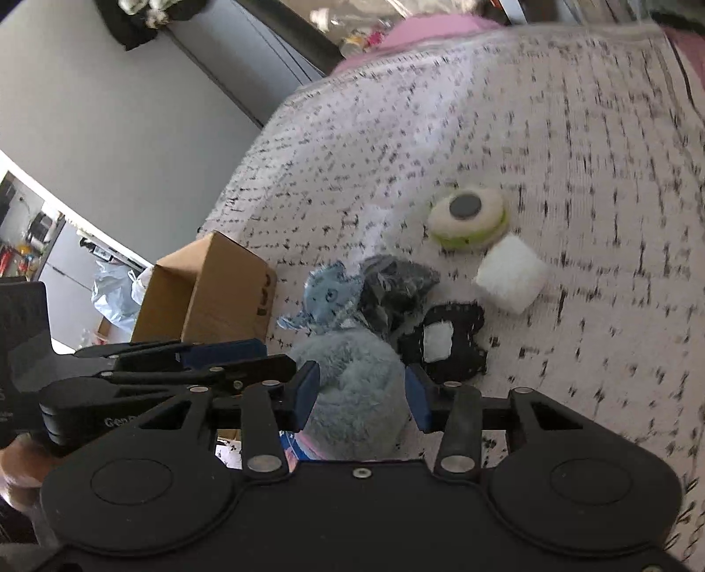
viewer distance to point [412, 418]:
8in.
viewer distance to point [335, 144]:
18in.
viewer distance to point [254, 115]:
61in.
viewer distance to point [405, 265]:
10in.
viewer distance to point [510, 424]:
3in.
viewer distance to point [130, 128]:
41in.
